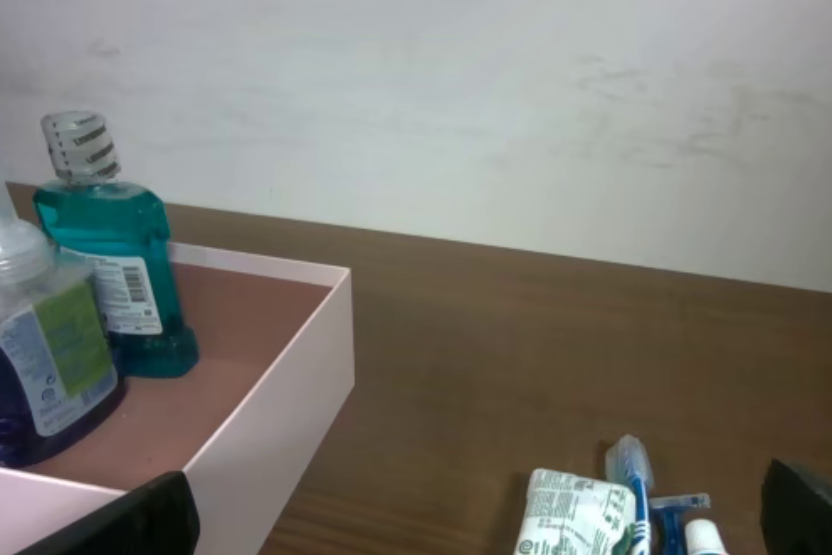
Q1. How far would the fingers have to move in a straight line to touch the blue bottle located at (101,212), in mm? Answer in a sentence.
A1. The separation between the fingertips and the blue bottle located at (101,212) measures 309 millimetres.

